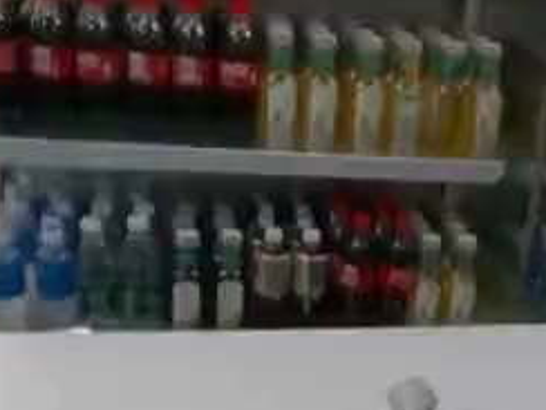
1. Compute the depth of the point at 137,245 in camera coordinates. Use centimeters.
That's 123.7 cm.
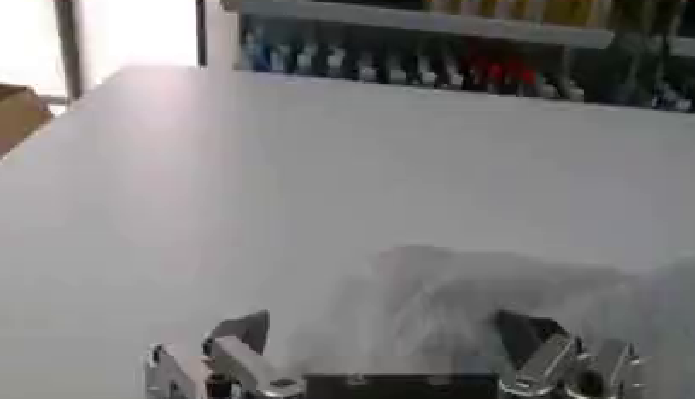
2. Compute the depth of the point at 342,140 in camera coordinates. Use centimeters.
That's 44.0 cm.
